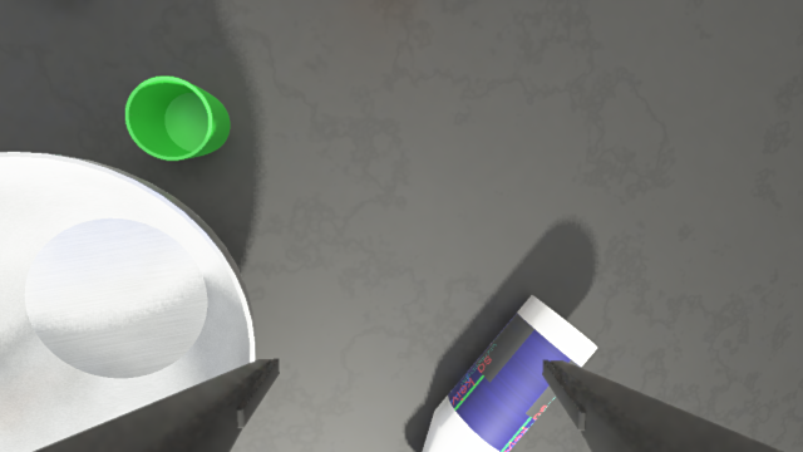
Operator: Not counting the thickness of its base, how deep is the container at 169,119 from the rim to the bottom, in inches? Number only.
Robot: 1.7
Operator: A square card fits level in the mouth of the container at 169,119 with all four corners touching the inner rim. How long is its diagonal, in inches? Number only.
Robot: 1.4
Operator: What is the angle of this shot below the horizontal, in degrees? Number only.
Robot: 76
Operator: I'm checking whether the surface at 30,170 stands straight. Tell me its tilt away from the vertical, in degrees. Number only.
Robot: 21
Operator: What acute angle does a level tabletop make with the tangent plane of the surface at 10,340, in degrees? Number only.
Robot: 48
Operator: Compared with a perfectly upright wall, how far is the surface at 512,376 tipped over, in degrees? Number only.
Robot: 50
